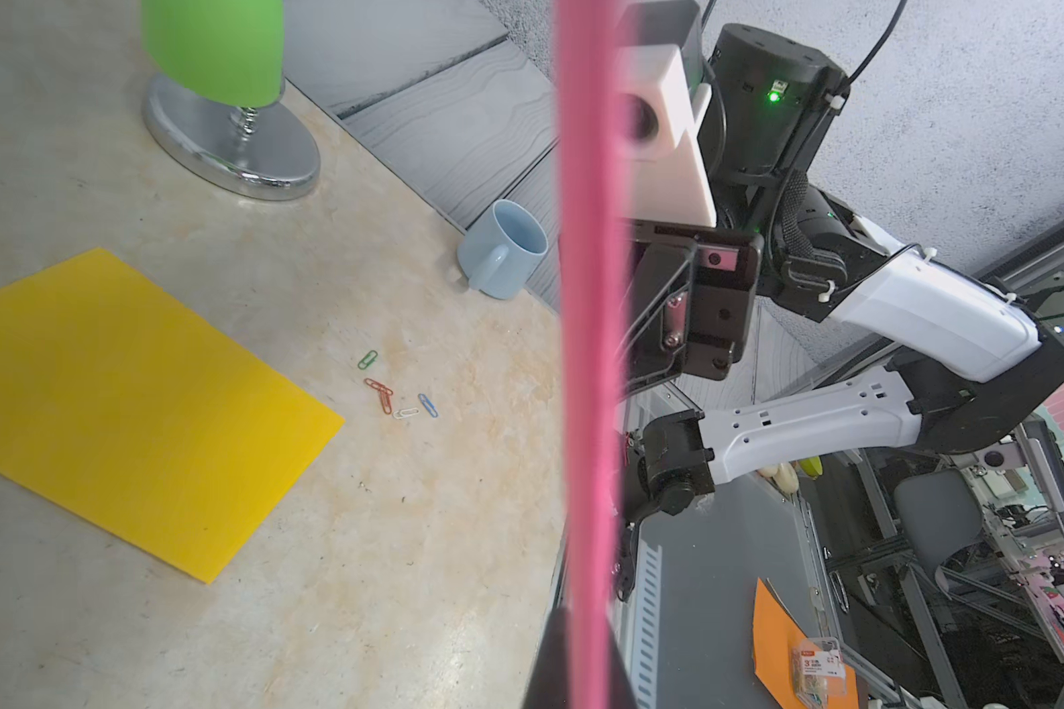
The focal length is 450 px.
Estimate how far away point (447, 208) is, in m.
0.708
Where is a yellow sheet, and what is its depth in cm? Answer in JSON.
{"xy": [113, 410], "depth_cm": 29.2}
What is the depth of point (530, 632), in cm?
40.8
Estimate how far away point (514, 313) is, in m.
0.630
